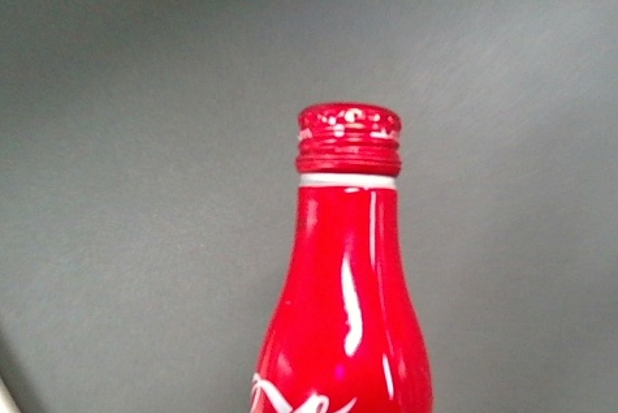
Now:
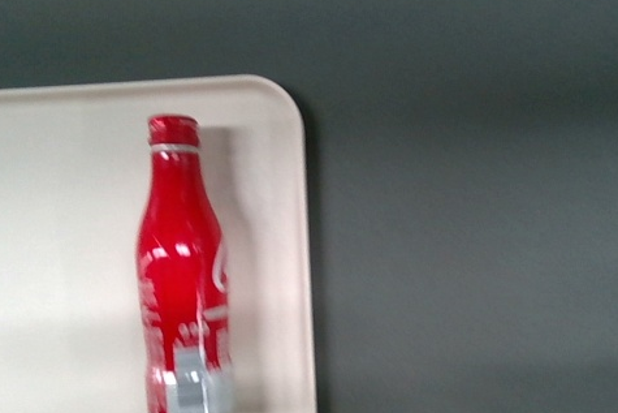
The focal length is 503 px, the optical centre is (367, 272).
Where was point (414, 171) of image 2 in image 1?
[18, 161]
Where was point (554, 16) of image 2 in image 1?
out of view
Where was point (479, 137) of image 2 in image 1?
[64, 97]
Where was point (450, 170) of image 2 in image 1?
[53, 143]
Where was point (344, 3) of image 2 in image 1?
out of view
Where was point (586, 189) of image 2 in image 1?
[194, 101]
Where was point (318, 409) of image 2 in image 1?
out of view
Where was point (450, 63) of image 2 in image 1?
out of view
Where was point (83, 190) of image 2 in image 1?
out of view
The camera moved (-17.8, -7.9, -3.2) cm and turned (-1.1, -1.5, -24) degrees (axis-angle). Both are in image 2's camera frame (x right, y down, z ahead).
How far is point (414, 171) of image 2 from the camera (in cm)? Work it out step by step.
Match in image 1: (18, 161)
Lens distortion: small
Corrected for the turn = (18, 161) rotated by (1.1, 1.5, 24) degrees = (111, 24)
Parallax in x = 111 − 414 = -303 px
Pixels from centre = 111 − 367 = -256 px
Depth = (focal length × move right − pixels from centre × move ahead) ÷ parallax = (503 × (-17.8) − (-256) × (-3.2)) ÷ (-303) = (-8953.4 − 819.2) ÷ (-303) = -9772.6 ÷ (-303) = 32.3 cm
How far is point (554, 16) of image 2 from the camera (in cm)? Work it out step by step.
Match in image 1: out of view, so can't triangulate
Estimated depth ≈ 30.4 cm
